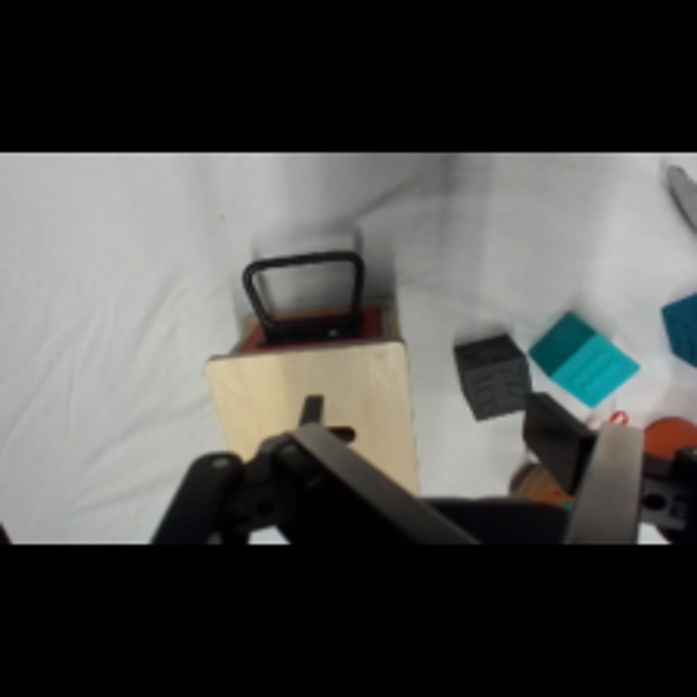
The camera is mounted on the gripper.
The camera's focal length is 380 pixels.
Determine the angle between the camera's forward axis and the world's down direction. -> 23°.
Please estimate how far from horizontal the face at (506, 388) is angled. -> 4°.
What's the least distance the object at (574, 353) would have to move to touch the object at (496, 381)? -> 1.5 centimeters.
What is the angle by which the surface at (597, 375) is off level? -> 3°.
